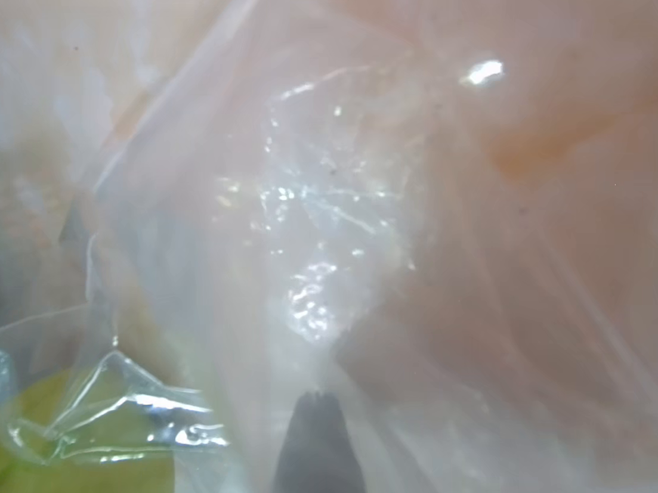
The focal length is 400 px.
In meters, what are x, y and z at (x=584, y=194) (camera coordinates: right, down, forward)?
(0.039, -0.008, 0.062)

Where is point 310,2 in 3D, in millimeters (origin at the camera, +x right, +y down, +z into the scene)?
(-3, -41, 67)

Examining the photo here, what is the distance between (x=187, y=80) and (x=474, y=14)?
0.06 metres

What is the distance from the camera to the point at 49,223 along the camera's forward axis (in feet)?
0.45

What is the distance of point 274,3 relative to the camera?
7.0 centimetres

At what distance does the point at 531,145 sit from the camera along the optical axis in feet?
0.20

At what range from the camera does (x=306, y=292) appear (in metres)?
0.10

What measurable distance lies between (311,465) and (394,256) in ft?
0.13

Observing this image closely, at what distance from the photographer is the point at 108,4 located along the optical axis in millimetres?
87

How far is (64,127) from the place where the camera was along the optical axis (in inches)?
4.42

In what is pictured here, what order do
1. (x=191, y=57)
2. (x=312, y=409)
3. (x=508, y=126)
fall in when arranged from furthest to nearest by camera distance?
(x=312, y=409) → (x=191, y=57) → (x=508, y=126)

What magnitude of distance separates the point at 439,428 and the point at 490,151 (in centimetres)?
5.9

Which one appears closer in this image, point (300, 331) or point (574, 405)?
point (574, 405)

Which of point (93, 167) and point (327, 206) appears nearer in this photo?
point (327, 206)

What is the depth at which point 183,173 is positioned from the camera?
3.89 inches

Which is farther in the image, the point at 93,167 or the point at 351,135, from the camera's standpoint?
the point at 93,167

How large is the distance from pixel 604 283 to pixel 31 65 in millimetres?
148

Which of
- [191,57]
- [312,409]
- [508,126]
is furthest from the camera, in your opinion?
[312,409]

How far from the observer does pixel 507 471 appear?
0.301 feet

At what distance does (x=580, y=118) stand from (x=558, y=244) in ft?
0.06

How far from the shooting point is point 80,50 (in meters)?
0.10

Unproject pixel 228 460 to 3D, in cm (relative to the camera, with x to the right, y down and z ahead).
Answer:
(-3.4, 6.6, 14.3)

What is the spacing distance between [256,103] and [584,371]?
0.08m
